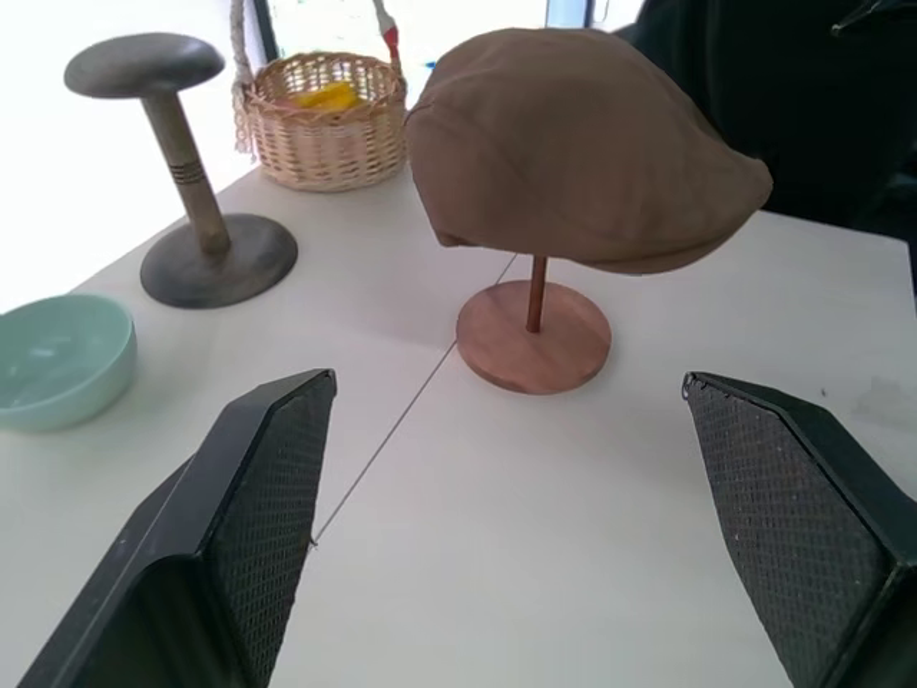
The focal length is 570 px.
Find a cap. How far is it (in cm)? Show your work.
Pixel: (589, 142)
Endpoints: (407, 120), (769, 177)
Apparent size = √((769 − 407)² + (177 − 120)²) = 366 px
Physical size ≈ 20.4 cm
Distance from the camera = focal length × physical size / apparent size = 570 × 20.4 / 366 = 31.8 cm
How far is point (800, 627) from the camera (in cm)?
7.1
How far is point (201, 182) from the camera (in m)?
0.511
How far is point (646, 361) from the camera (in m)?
0.477
